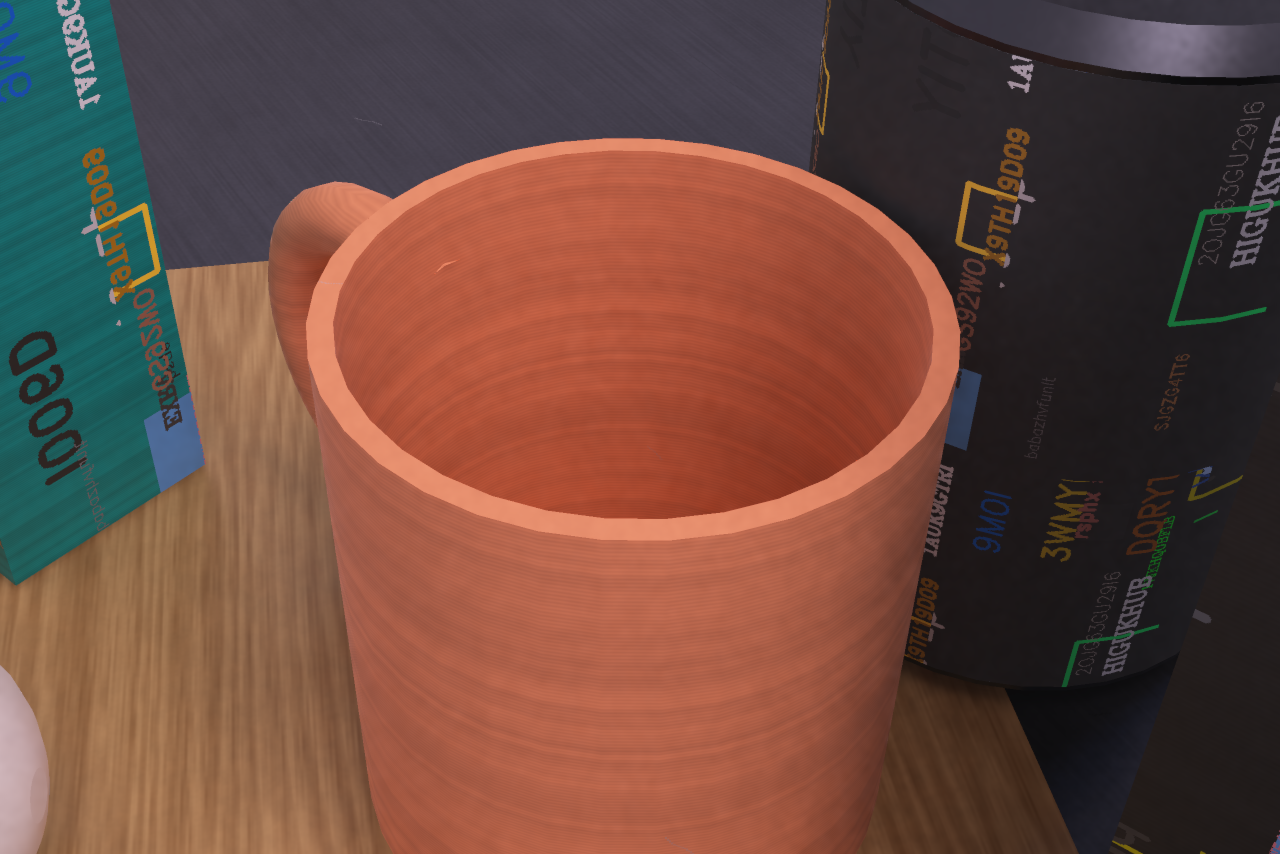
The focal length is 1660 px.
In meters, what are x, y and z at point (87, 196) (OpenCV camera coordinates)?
(-0.079, -0.033, 0.238)

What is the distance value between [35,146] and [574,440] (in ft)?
0.28

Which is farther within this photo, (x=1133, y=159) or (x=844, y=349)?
(x=844, y=349)

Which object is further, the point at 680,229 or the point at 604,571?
the point at 680,229

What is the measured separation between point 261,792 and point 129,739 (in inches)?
0.88

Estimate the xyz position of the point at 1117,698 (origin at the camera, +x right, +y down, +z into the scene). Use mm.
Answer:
(72, 41, 250)

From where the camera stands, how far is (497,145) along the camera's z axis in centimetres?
36.4

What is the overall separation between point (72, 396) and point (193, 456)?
1.21 inches

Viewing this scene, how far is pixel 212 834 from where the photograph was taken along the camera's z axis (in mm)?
228

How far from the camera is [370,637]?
0.19m

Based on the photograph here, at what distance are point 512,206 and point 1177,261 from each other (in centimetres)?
8.3

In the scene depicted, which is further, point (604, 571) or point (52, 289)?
point (52, 289)

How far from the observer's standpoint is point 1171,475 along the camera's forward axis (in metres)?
0.22

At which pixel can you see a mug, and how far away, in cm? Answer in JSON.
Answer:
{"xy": [620, 403], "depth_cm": 24.3}

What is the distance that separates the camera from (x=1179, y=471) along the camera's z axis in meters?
0.22

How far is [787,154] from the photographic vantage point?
1.192ft

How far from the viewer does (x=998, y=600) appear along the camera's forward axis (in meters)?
0.23

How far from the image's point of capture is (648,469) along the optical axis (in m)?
0.25
